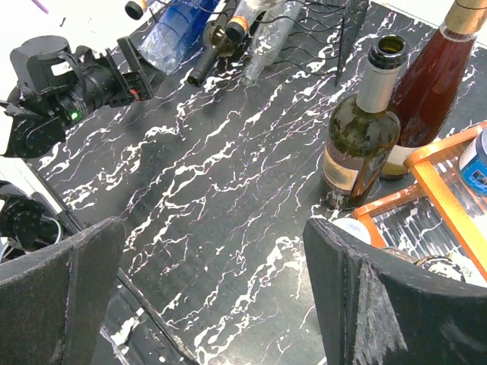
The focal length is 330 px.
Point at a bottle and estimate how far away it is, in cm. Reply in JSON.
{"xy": [364, 125], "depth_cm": 32.5}
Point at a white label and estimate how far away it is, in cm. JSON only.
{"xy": [59, 68], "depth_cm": 43.4}
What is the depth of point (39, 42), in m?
0.416
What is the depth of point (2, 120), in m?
0.389
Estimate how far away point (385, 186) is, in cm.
50.7
